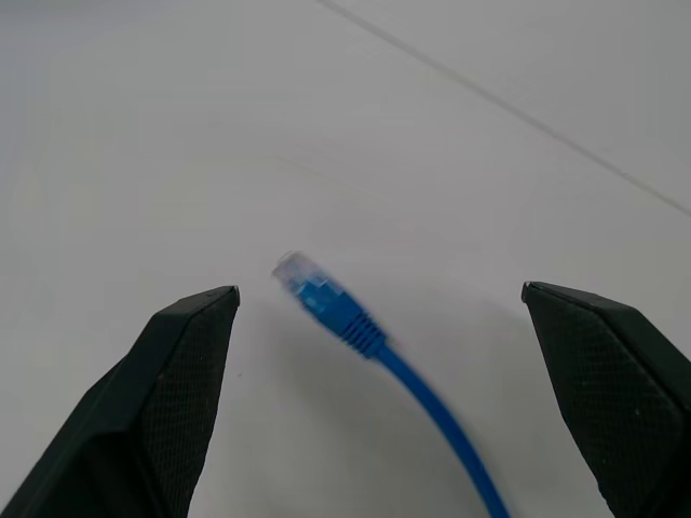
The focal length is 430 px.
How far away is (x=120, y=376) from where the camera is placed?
0.204 feet

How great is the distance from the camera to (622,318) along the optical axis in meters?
0.071

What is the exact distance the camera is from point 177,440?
66mm

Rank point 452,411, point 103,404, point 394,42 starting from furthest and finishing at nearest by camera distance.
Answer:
point 394,42, point 452,411, point 103,404

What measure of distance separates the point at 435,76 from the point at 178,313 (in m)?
0.174

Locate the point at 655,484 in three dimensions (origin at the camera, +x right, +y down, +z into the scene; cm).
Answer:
(4.4, 3.2, 5.9)

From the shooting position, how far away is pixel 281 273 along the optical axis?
0.134 metres

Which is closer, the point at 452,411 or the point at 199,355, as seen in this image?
the point at 199,355

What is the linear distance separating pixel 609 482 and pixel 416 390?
2.22 inches

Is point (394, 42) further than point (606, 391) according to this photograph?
Yes

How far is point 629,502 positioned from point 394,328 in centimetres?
7.3

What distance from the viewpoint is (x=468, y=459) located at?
0.365 feet

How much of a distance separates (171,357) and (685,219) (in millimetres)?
208

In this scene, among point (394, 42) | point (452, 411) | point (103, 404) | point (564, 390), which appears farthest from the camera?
point (394, 42)

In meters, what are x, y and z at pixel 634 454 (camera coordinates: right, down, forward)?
(0.044, 0.029, 0.063)

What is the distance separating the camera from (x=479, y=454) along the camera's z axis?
11.1 centimetres

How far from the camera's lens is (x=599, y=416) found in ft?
0.234

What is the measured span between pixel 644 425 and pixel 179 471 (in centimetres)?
7.0

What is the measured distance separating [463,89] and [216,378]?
174mm

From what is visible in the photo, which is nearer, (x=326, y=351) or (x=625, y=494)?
(x=625, y=494)

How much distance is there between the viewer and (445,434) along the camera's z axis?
0.115m

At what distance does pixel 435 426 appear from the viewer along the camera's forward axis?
116 millimetres

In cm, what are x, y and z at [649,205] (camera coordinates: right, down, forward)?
(13.1, -2.3, 17.9)
